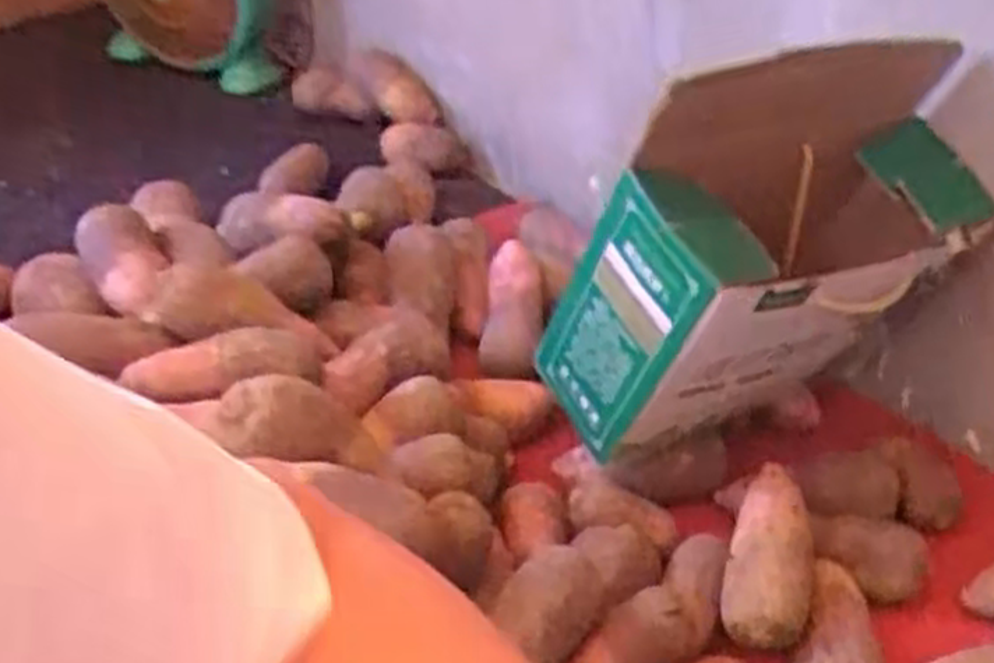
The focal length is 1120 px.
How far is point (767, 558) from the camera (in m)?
0.95
